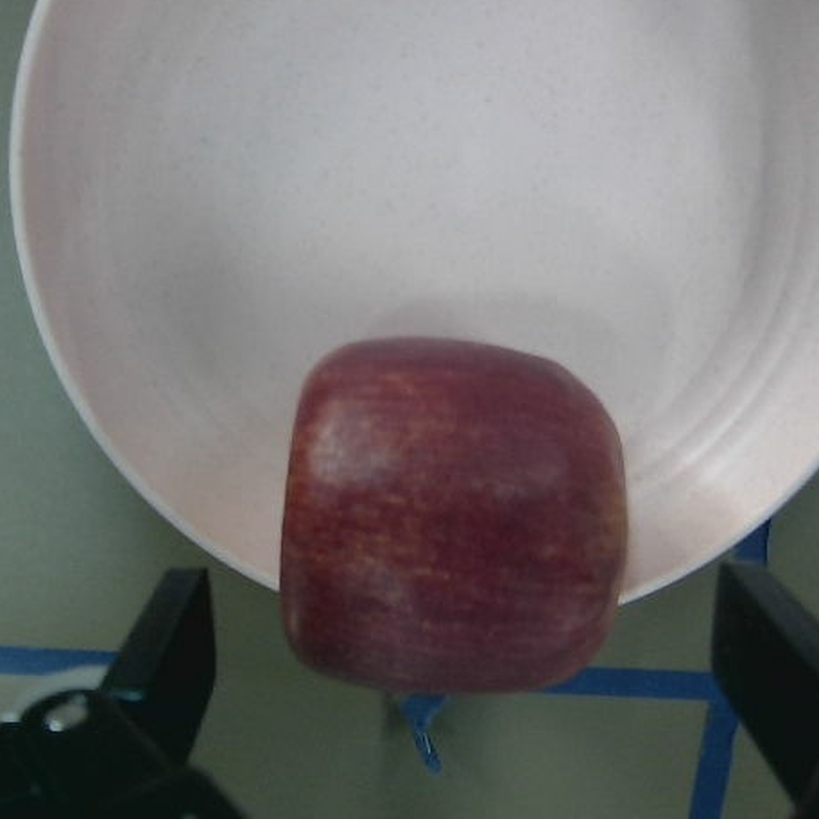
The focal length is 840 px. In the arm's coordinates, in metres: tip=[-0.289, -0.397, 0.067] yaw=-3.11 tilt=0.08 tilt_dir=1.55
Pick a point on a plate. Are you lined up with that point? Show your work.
Plate: pixel (649, 174)
Where the gripper would land: (460, 589)
Error right in the image ≈ 0.046 m
Error up in the image ≈ 0.074 m
Image right, in the arm's axes = (cos(yaw), sin(yaw)) = (cos(-3.11), sin(-3.11)) = (-1.000, -0.032)
Image up, in the arm's axes = (-sin(yaw), cos(yaw)) = (0.032, -1.000)
Move = error right × image right + error up × image up = 0.046 × (-1.000, -0.032) + 0.074 × (0.032, -1.000) = (-0.044, -0.075) m
Target = tip + move = (-0.289, -0.397) + (-0.044, -0.075) = (-0.333, -0.472) m
Distance to move = √((-0.044)² + (-0.075)²) = 0.087 m
Lined up (within 0.02 m)? 0.087 ≥ 0.02, so no
